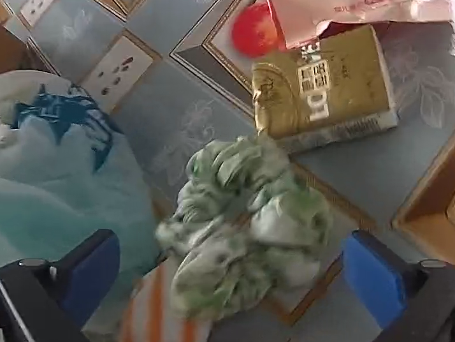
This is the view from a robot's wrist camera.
Query: Would a coin placed midway between the gold tissue pack at <320, 89> and the green-and-white scrunchie at <243, 223> be on the left of the green-and-white scrunchie at <243, 223> in the photo?
A: yes B: no
Result: B
Query: Say the gold tissue pack at <320, 89> is blown rightward. Does it drift toward the middle or the edge of the image?
A: the edge B: the middle
Result: A
